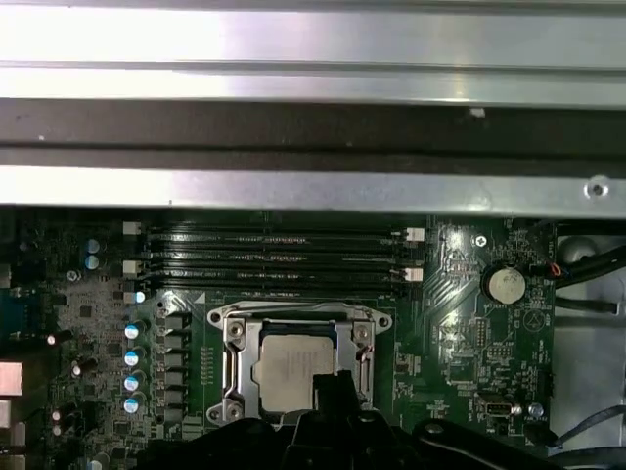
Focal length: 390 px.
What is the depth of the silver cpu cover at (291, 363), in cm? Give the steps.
True size ≈ 8.2 cm
Endpoints: (223, 363), (373, 363)
Size in the image = 373 − 223 = 150 px
Depth = focal length × true size ÷ size in the image = 390 × 8.2 ÷ 150 = 21.3 cm
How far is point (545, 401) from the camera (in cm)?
21.6
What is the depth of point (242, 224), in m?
0.215
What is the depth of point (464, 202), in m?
0.067
